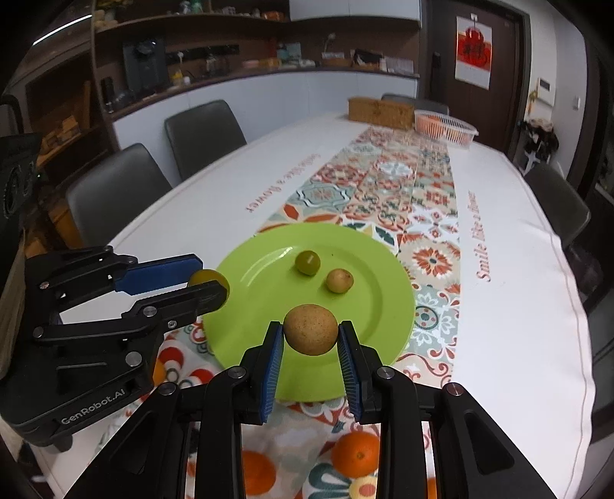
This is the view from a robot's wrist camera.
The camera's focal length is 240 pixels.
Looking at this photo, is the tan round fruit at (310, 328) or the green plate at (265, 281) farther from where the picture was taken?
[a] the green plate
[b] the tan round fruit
a
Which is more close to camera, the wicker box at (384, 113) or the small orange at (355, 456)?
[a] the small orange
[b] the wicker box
a
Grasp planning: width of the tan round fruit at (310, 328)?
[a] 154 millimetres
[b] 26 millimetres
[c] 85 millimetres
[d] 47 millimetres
b
